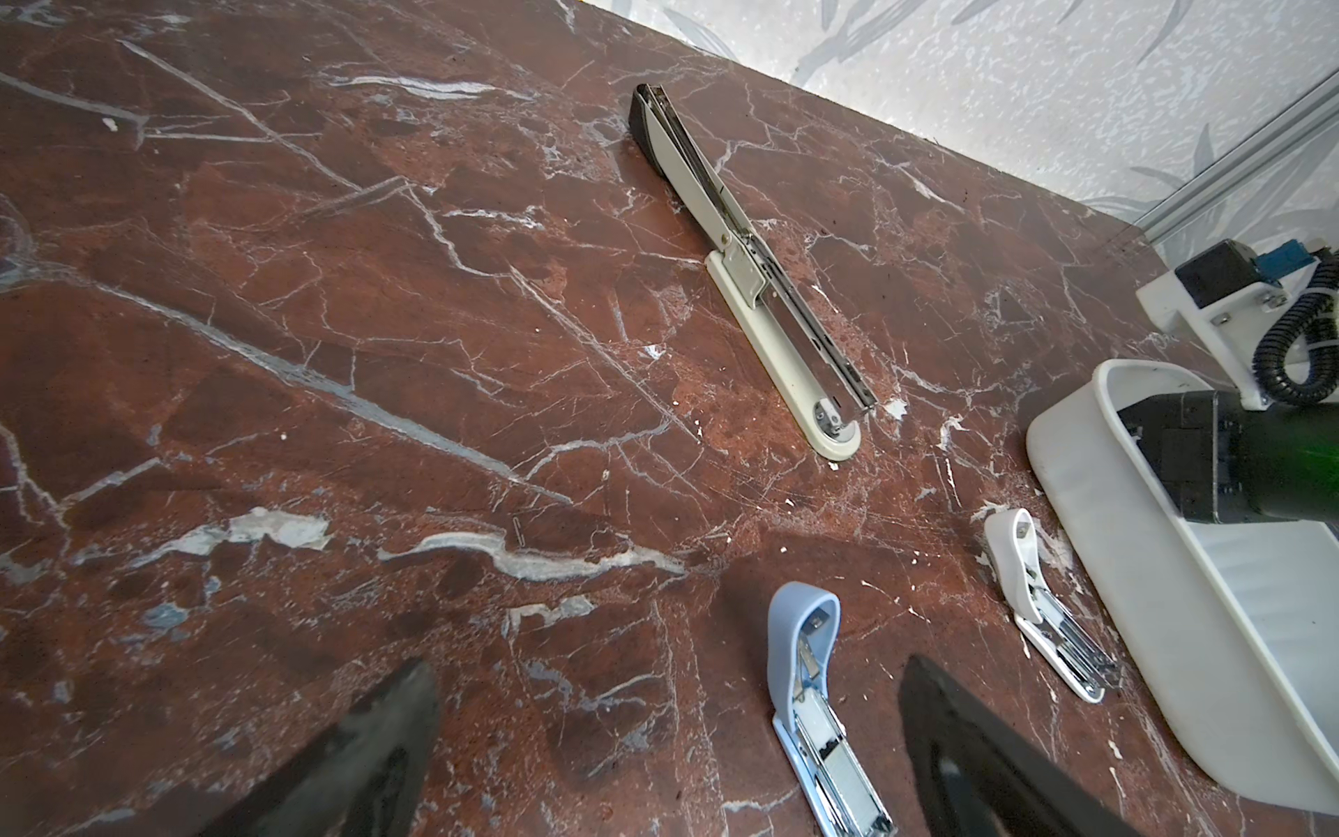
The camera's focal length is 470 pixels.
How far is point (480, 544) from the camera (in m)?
0.197
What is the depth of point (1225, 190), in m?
0.634
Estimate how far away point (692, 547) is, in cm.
22.7
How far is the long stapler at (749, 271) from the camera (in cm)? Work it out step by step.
Real span: about 28.4 cm
Endpoints: (636, 89), (858, 445)
Span in the image = sqrt((858 - 636)^2 + (445 - 89)^2) = 420 px
Distance = focal length * real span / span in the image = 470 * 28.4 / 420 = 31.8 cm
